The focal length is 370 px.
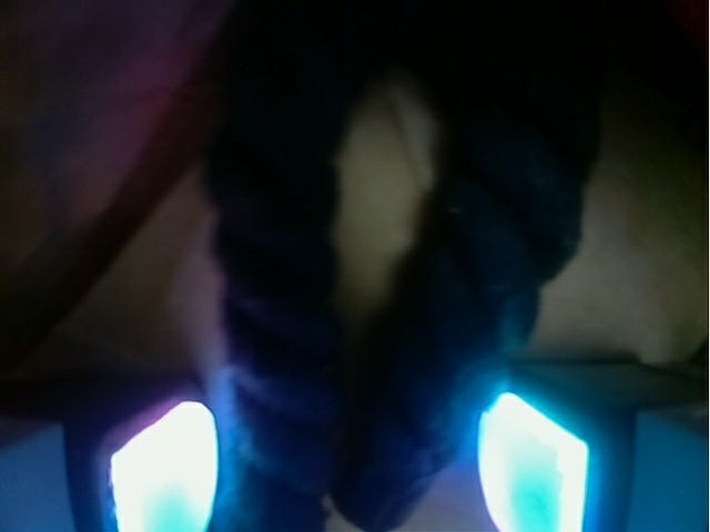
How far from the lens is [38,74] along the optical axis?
6.0 centimetres

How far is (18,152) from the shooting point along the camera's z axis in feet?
0.203

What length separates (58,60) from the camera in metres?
0.060

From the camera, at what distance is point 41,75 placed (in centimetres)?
6.0

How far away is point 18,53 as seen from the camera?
58 millimetres
